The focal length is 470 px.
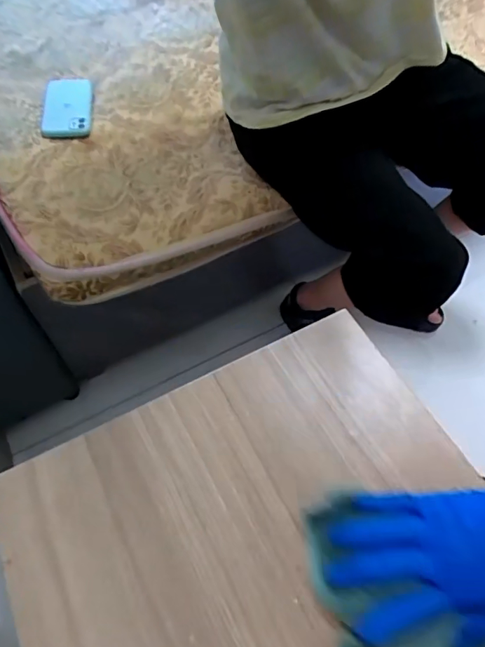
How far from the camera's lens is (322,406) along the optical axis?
0.464m

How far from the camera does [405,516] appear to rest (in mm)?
379

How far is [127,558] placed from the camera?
1.263 feet

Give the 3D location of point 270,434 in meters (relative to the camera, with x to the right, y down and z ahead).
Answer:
(0.027, 0.106, 0.452)

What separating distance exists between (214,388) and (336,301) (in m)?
0.525

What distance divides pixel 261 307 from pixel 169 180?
45.5 cm

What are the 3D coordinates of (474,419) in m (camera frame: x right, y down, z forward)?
(0.653, 0.269, 1.318)

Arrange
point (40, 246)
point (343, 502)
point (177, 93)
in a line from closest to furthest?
point (343, 502)
point (40, 246)
point (177, 93)

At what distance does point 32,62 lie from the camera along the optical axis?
829mm

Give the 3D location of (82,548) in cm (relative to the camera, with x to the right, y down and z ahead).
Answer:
(-13.3, 18.6, 38.9)

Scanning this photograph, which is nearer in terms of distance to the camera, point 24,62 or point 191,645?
point 191,645

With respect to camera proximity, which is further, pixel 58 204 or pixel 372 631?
pixel 58 204

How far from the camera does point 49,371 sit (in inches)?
35.82

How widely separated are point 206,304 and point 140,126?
40.6cm

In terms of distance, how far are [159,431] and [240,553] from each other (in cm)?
13.1

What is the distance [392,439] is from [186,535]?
208 mm

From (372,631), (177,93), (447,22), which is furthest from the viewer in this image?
(447,22)

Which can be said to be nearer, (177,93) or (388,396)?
(388,396)

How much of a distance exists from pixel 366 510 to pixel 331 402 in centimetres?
10.9

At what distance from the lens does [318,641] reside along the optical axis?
0.357 metres

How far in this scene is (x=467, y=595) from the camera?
1.123ft

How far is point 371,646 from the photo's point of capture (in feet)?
1.129

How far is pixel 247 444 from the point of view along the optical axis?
0.444m
